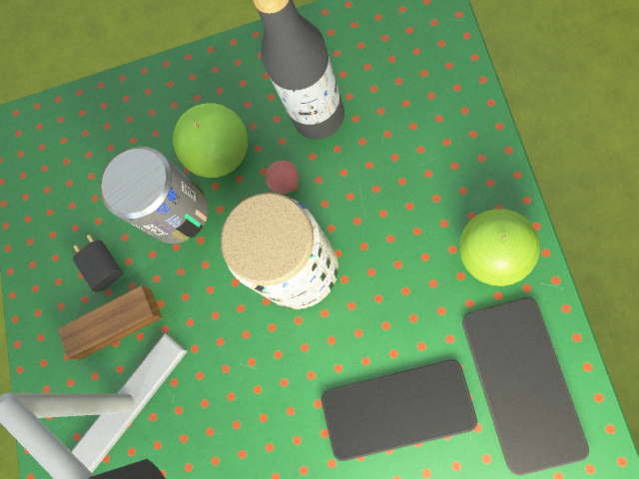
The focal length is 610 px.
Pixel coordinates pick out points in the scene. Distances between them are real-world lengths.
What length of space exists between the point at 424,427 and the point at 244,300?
22.5 cm

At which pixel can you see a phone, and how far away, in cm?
(524, 387), 57.2 cm

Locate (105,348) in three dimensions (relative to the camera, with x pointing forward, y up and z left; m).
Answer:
(0.663, -0.119, 0.234)

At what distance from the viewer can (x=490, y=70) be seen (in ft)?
2.181

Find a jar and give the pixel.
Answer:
(279, 250)

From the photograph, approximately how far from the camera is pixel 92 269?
2.171 feet

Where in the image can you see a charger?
[97, 264]

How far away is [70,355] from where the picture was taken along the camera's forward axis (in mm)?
641

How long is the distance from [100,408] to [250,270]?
0.205m

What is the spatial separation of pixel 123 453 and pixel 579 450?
0.449 meters

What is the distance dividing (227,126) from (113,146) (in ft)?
0.581

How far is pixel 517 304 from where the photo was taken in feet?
1.940

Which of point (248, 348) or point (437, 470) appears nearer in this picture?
point (437, 470)

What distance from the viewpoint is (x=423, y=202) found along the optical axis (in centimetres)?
64.1

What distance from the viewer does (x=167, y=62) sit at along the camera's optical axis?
0.740 m

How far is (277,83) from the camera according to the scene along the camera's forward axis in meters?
0.570

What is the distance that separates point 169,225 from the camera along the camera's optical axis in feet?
2.023

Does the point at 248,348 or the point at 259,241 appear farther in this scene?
the point at 248,348

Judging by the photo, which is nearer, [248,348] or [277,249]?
[277,249]

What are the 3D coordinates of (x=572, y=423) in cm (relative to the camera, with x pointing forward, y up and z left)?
(55.7, -16.9, -23.3)
